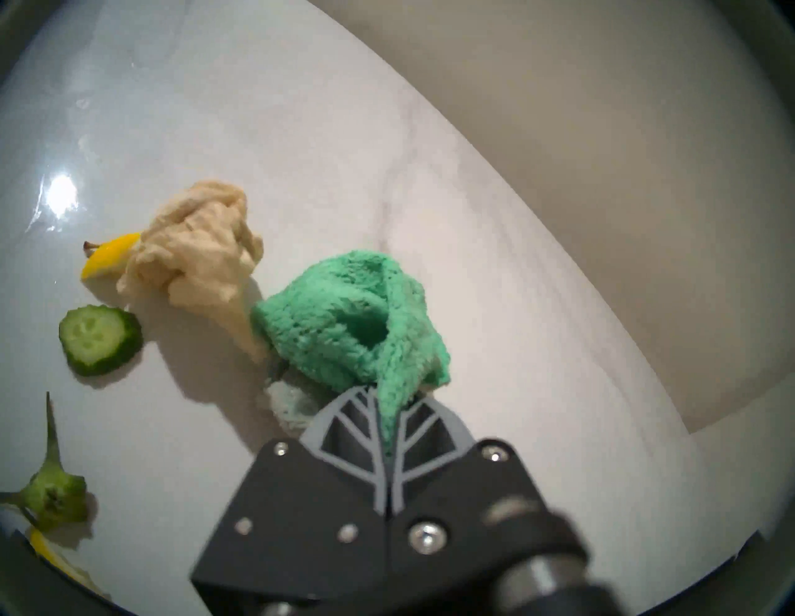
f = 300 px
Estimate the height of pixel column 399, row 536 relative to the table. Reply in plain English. It's 76 millimetres up.
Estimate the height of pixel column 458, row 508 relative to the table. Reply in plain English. It's 80 millimetres up.
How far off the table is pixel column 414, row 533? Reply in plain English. It's 76 millimetres up.
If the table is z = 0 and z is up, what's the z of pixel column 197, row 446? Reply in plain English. Its height is 0 millimetres.
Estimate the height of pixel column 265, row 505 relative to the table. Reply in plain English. Its height is 57 millimetres.
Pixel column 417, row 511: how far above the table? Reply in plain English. Its height is 76 millimetres.
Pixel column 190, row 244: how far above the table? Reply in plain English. It's 41 millimetres up.
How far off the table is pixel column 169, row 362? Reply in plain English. It's 0 millimetres up.
